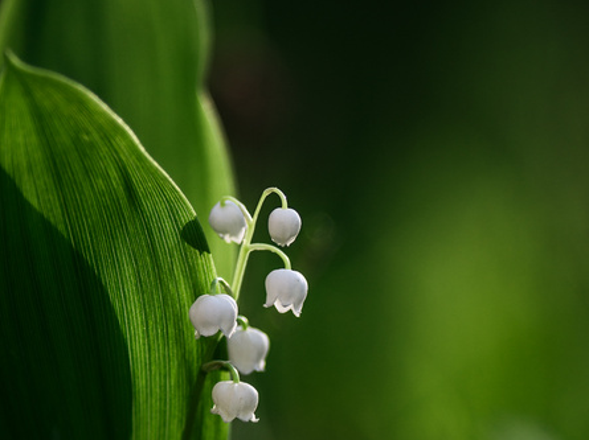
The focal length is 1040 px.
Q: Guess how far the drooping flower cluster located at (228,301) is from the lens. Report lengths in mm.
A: 248 mm
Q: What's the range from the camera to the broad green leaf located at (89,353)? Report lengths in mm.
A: 265 mm
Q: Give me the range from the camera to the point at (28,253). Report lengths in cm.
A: 26.0 cm
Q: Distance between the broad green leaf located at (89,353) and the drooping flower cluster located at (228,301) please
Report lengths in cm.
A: 4.2 cm
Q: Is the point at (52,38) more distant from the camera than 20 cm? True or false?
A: true
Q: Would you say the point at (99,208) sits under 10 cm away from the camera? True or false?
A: false
